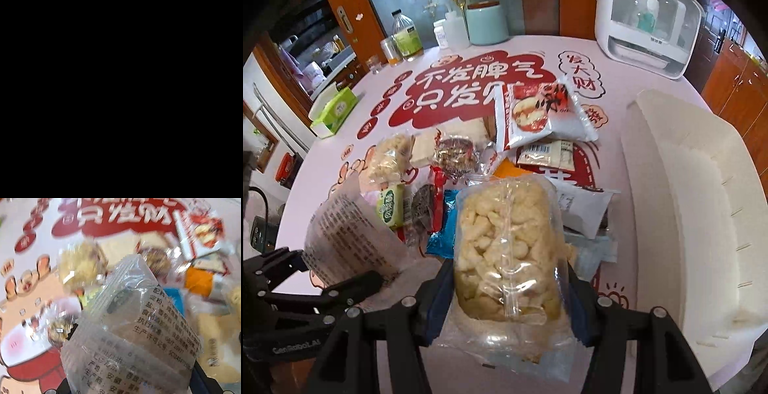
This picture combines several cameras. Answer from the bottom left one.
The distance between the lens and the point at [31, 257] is 23.9cm.
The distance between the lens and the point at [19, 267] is 23.1cm.
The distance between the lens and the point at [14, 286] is 21.5cm.
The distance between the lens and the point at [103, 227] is 26.6cm.
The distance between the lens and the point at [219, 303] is 18.3cm.
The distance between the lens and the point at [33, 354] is 16.9cm.
